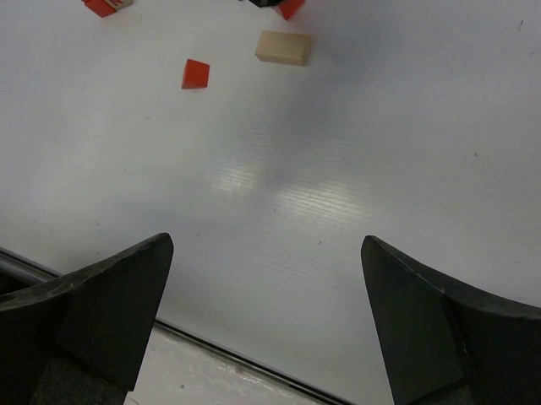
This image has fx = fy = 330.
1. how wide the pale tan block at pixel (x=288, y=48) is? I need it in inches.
1.2
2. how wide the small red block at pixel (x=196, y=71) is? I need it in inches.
1.2
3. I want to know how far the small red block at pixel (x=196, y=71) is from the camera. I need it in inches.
15.9
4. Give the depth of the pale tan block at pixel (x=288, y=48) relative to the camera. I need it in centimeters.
35.4
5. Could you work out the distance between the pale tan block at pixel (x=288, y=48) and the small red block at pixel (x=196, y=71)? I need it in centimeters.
12.2
